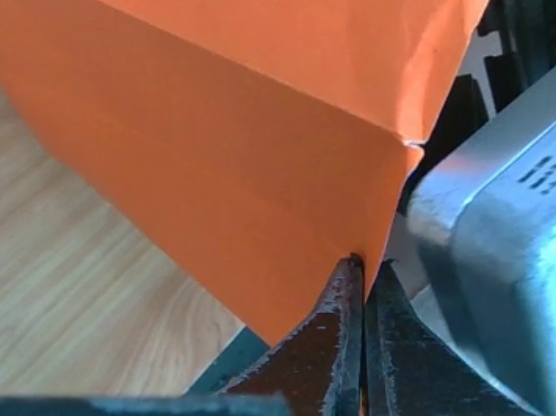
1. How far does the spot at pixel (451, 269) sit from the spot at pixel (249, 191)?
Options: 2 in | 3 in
3 in
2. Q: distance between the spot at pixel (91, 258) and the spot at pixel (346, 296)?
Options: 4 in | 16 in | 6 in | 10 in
10 in
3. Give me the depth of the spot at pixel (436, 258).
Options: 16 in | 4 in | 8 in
4 in
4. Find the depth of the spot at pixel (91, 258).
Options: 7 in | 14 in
14 in
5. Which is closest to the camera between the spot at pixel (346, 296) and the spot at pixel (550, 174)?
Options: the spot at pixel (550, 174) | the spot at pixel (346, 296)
the spot at pixel (550, 174)
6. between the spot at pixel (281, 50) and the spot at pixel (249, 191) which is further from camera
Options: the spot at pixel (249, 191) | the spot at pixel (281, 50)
the spot at pixel (249, 191)
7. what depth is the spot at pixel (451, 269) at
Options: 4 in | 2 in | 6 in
4 in
